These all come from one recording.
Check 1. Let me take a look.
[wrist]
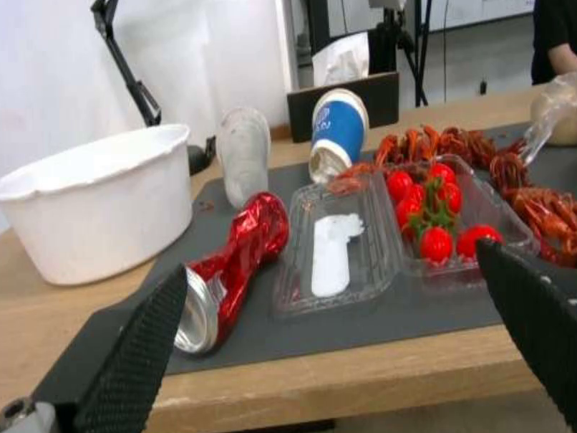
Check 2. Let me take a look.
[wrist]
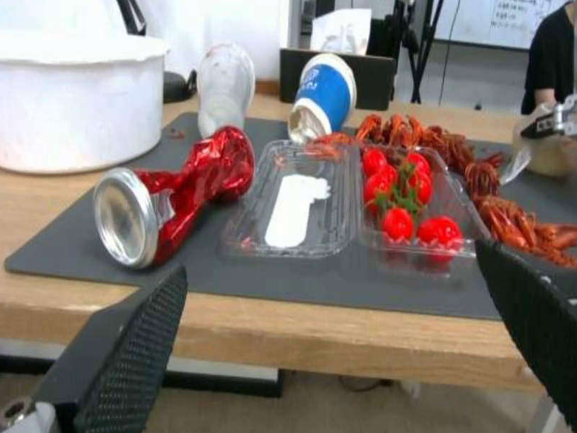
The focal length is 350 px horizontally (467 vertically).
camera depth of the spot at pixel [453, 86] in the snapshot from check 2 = 2.658 metres
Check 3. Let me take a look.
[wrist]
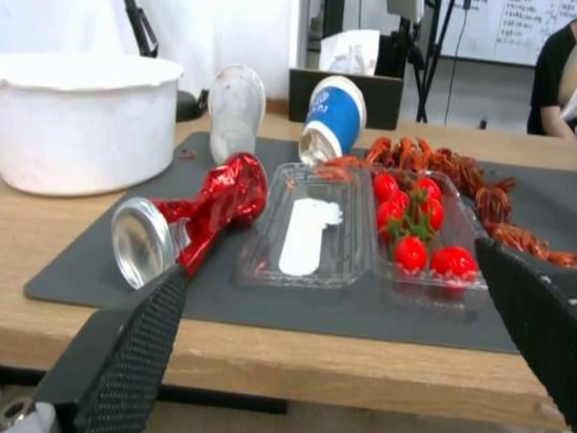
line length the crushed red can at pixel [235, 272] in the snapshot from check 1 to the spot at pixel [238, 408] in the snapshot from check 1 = 0.089 metres
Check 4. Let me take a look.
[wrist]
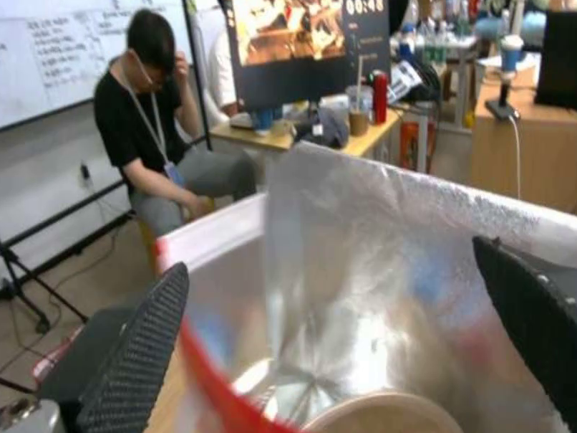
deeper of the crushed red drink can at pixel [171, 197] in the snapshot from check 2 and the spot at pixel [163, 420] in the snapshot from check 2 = the spot at pixel [163, 420] in the snapshot from check 2
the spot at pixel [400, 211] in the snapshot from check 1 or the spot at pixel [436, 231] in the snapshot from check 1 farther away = the spot at pixel [400, 211] in the snapshot from check 1
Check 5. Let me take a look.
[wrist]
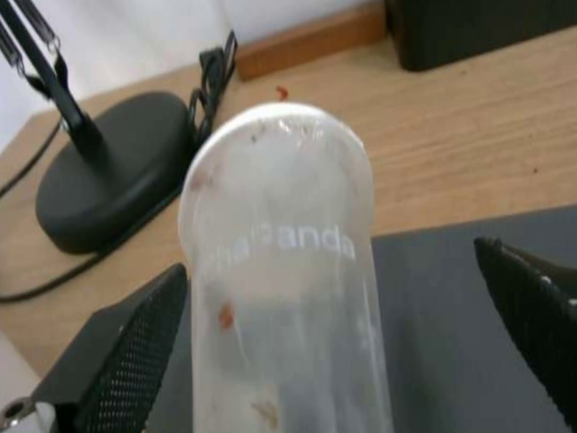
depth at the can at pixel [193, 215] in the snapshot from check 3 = 0.283 metres
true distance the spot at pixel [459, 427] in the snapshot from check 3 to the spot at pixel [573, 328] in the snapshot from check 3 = 1.261 metres
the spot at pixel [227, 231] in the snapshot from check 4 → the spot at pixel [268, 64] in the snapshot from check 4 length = 0.930 metres
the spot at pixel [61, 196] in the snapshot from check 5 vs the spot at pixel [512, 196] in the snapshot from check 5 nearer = the spot at pixel [512, 196] in the snapshot from check 5
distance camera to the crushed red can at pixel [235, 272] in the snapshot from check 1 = 0.305 metres
